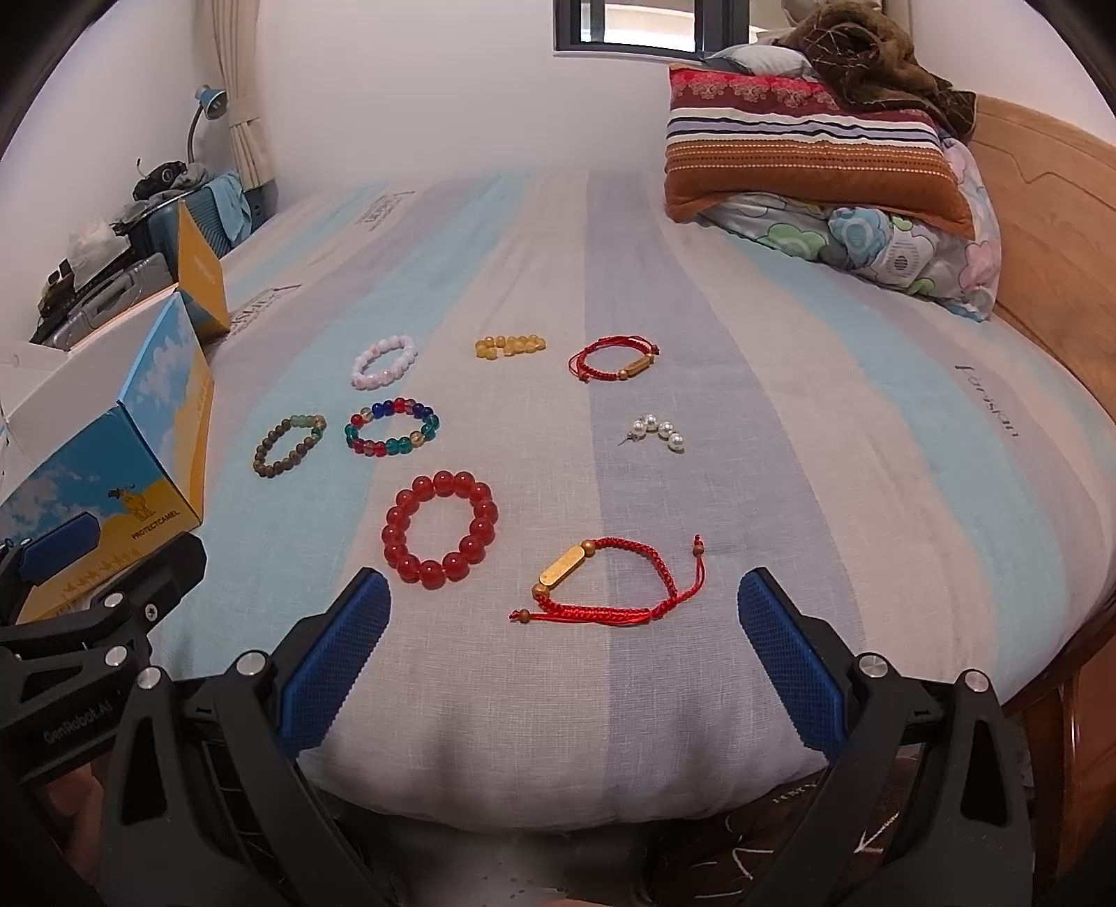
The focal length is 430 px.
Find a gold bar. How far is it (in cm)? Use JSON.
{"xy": [575, 555], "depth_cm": 21.9}
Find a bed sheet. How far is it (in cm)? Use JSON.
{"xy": [916, 470], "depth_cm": 26.2}
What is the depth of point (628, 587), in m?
0.210
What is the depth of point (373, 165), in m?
0.994
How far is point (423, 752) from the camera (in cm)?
14.7
